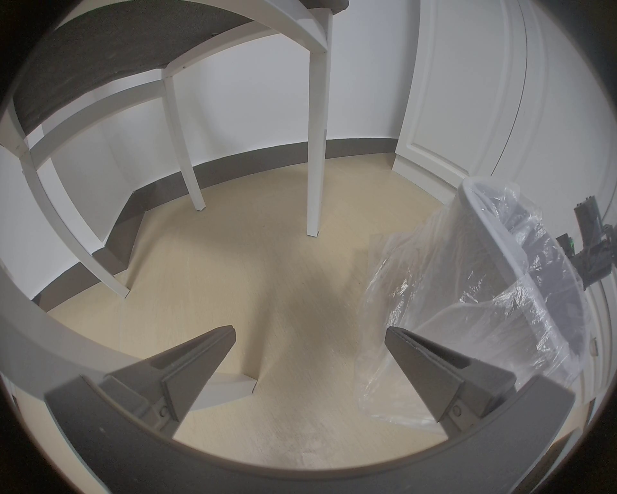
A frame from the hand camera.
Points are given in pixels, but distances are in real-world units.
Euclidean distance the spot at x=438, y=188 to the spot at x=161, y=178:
40.9 inches
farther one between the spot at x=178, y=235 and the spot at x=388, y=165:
the spot at x=388, y=165
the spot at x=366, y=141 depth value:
29.7 inches
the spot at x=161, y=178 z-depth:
17.2 inches
